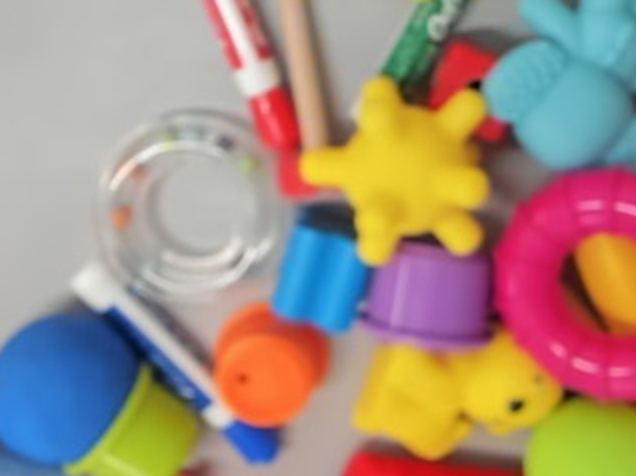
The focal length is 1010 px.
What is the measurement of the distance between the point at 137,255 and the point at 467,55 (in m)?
0.170

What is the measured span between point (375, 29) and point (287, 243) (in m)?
0.096

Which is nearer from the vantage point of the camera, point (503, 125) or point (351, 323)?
point (503, 125)

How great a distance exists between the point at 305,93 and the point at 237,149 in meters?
0.041

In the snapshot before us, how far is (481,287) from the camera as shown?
407 millimetres

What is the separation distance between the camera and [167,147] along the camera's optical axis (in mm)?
433

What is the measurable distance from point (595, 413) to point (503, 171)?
0.111m

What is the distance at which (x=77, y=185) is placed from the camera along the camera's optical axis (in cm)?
45.2

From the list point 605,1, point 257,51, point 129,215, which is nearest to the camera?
point 605,1

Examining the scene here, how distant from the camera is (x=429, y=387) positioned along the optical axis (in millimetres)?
428

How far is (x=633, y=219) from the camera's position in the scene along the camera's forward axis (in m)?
0.377

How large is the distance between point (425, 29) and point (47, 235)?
0.628 feet

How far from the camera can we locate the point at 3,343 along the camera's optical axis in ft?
1.562

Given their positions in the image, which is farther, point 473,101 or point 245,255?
point 245,255

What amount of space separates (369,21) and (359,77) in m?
0.024

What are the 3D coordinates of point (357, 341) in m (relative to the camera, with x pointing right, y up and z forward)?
(0.018, -0.047, 0.464)

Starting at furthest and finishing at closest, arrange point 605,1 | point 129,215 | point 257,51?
point 129,215 > point 257,51 > point 605,1

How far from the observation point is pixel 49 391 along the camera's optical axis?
420 mm

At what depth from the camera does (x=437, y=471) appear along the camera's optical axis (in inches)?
18.21

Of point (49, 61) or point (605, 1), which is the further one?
point (49, 61)

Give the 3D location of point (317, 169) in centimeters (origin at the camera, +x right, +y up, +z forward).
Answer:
(0.0, 2.7, 39.4)

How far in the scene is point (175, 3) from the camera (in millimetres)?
426

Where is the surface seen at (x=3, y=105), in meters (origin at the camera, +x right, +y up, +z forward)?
(-0.135, 0.057, 0.444)
